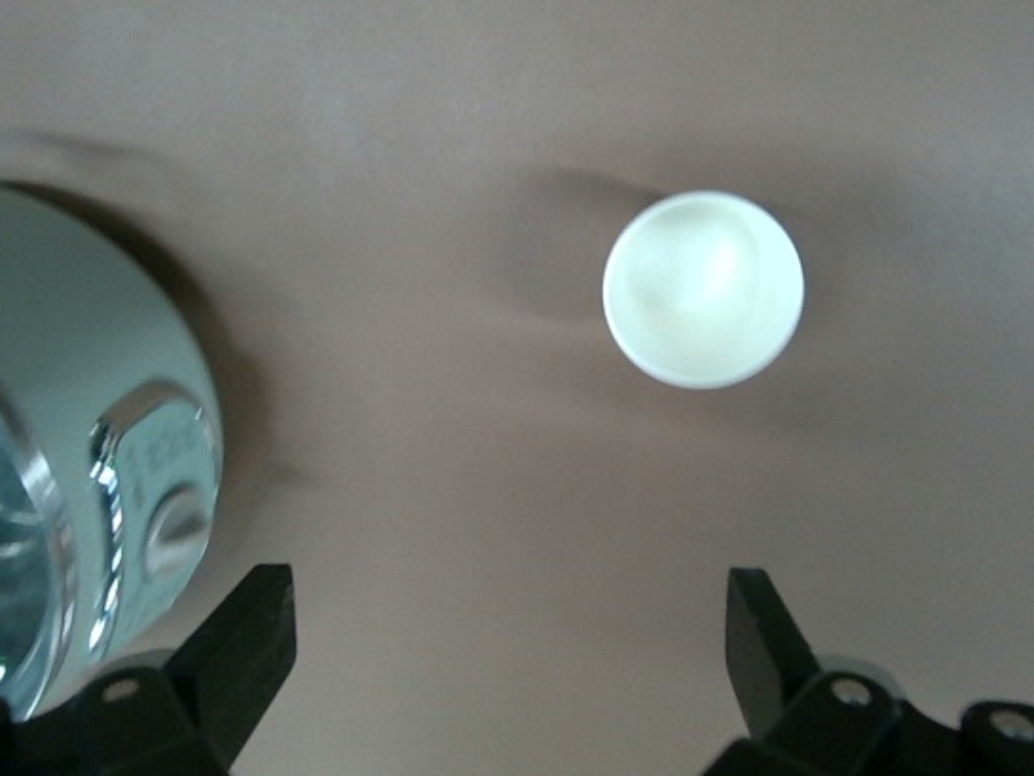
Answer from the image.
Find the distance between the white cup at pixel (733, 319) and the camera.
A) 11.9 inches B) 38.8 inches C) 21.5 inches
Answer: A) 11.9 inches
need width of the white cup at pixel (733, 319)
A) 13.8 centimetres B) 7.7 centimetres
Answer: B) 7.7 centimetres
